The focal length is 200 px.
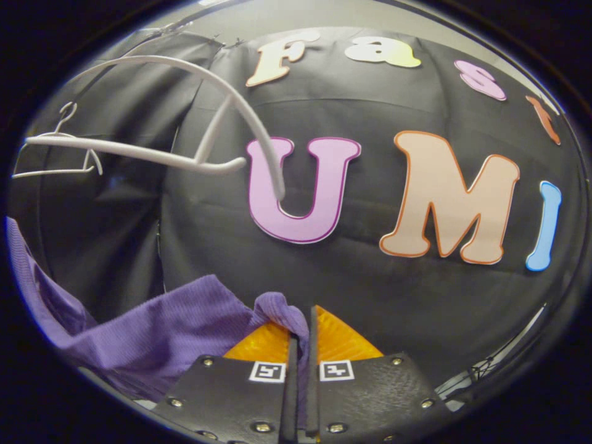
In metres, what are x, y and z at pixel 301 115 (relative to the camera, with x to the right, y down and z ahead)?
(0.010, -0.314, 0.440)

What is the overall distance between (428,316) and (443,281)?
11.1 centimetres

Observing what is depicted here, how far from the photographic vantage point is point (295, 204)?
46.4cm

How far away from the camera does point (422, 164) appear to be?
32.8 cm

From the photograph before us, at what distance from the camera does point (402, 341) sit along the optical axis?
37.0cm

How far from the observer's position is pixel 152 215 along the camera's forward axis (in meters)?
0.582

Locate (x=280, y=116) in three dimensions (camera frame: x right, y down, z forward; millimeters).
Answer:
(-46, -326, 462)

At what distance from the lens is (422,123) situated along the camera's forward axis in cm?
33.0

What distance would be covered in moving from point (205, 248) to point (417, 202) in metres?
0.585

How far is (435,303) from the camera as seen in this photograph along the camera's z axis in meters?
0.344

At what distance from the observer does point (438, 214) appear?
338 millimetres

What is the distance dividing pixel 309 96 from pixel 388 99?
0.209 meters

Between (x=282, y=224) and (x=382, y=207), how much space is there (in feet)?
0.767

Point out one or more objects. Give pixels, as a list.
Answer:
- garment (155,333)

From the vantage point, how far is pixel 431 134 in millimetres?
297

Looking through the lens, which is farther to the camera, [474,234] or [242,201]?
[242,201]

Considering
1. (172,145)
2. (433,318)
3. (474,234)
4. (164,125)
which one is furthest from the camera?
(172,145)

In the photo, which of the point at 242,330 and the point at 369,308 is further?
the point at 369,308
